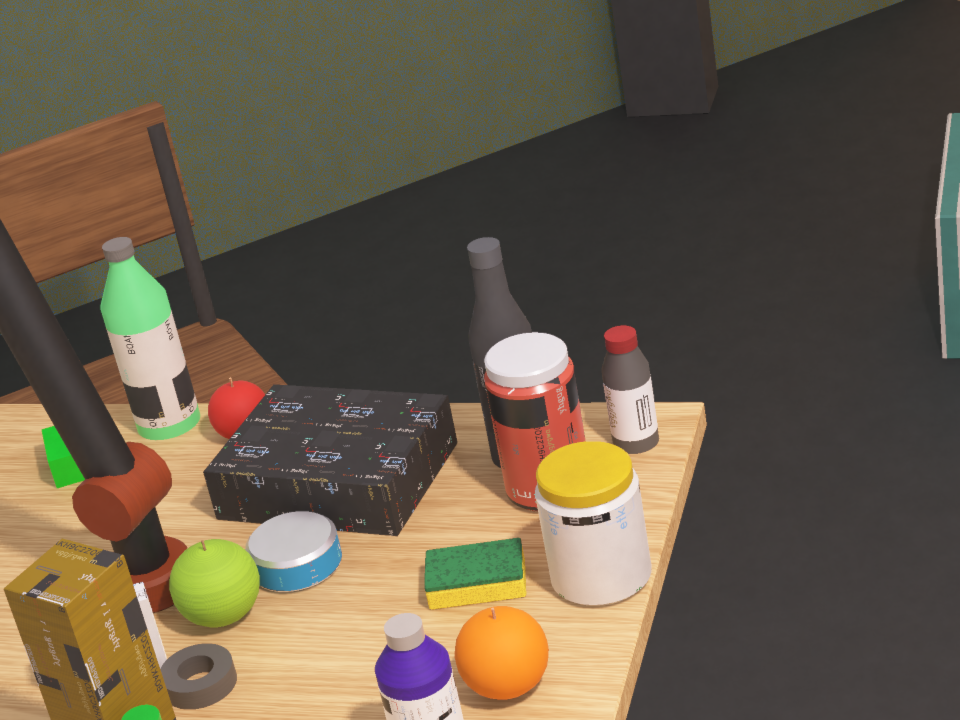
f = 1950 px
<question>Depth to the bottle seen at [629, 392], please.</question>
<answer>1.83 m</answer>
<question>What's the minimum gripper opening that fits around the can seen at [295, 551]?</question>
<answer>0.08 m</answer>
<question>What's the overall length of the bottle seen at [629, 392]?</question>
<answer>0.13 m</answer>
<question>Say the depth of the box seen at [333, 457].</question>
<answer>1.84 m</answer>
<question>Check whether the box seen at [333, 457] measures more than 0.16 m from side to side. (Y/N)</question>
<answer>Y</answer>
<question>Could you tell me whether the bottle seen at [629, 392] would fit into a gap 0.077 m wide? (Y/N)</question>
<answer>Y</answer>
